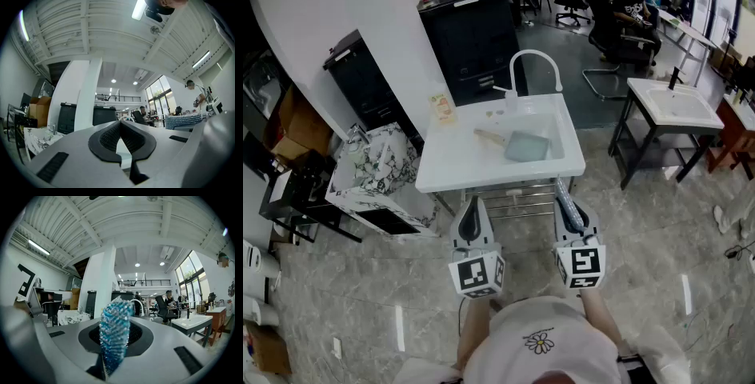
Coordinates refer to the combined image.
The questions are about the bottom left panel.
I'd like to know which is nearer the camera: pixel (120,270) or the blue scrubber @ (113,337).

the blue scrubber @ (113,337)

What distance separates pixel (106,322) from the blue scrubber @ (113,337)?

2 cm

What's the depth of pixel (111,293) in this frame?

123 cm

